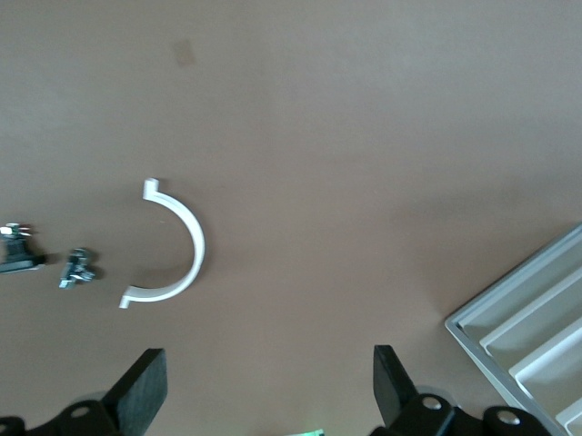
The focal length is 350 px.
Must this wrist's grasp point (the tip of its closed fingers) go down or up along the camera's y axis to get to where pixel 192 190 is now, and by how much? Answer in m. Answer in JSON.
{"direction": "up", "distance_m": 0.106}

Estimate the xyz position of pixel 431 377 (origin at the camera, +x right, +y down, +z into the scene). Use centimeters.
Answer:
(24.6, 27.8, 62.5)

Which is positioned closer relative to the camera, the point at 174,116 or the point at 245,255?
the point at 174,116

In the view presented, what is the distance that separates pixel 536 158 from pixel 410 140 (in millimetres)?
202

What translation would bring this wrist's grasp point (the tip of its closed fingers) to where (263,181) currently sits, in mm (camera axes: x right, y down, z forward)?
(-32, -119, 326)

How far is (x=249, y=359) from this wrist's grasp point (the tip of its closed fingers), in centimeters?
44.3

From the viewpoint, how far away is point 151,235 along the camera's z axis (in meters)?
0.495

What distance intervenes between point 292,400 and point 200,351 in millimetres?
184

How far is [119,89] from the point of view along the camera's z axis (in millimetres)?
437

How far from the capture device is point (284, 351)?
57.4 centimetres

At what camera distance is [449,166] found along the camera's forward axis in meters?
0.513

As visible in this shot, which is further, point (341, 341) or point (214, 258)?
point (341, 341)

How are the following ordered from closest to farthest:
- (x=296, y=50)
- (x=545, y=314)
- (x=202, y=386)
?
(x=296, y=50), (x=545, y=314), (x=202, y=386)

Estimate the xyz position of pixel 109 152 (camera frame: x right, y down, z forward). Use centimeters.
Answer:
(-24.0, -9.1, 45.7)

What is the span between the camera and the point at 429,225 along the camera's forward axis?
53.8 centimetres

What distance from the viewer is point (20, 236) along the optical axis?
18.32 inches

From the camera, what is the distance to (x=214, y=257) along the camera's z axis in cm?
51.4

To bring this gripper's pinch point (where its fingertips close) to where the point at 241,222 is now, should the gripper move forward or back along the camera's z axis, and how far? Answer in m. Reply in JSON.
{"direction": "forward", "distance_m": 0.340}

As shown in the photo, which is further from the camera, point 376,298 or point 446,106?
point 376,298

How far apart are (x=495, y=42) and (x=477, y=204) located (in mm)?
226

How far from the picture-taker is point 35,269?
0.489m

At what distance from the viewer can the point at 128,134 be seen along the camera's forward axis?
45.4 cm

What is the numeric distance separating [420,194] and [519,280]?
225mm

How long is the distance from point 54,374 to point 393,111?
64.2 centimetres

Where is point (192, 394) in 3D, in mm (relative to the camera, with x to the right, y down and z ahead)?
(-168, 286, 579)

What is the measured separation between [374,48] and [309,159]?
0.541 ft

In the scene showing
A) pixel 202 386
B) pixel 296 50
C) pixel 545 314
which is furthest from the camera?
pixel 202 386
